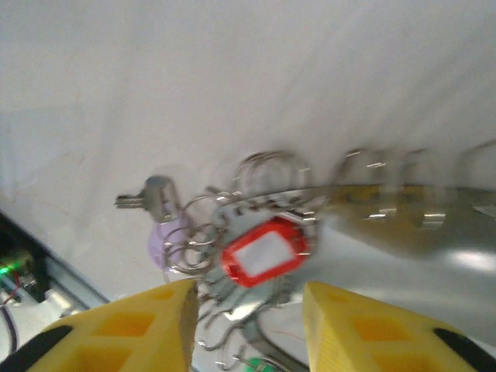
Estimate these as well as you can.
1. Sweeping the red tag located at (273, 248) away from the key located at (157, 198) means moving it which way in the image, left or right?
A: left
B: right
B
2. On which side of the key located at (157, 198), left or right as the camera sees it, should a brace go so it doesn't tip when the gripper pushes it sideways?
A: left
B: right
A
